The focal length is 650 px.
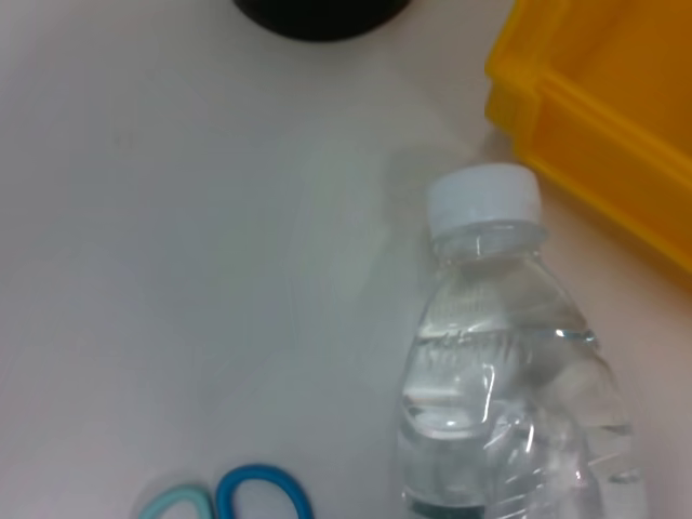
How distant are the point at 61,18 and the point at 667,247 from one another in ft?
0.734

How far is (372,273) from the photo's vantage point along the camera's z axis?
0.706ft

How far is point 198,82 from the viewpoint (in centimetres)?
23.7

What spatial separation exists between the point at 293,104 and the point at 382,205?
0.050 meters

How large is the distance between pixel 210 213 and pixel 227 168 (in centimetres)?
1.7

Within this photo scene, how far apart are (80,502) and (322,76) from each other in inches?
6.31

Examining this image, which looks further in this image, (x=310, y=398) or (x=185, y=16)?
(x=185, y=16)

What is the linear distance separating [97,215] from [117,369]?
53 millimetres

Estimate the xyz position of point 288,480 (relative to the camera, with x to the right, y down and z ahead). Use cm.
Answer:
(-1.9, 6.5, 19.5)

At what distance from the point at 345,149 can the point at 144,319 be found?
8.8cm

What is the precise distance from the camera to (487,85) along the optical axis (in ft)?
0.762

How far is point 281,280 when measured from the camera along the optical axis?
0.215 m

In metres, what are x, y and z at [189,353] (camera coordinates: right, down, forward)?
(-0.052, 0.029, 0.210)

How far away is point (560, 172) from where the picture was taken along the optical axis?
0.193 metres

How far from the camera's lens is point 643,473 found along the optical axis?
196mm

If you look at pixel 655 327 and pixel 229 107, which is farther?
pixel 229 107

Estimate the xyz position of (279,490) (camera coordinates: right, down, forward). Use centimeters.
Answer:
(-2.2, 6.9, 19.9)

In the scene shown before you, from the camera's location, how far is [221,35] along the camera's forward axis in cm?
24.2

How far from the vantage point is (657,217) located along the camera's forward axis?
0.595ft

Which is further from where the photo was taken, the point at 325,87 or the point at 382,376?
the point at 325,87

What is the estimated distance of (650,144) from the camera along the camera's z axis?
161 mm
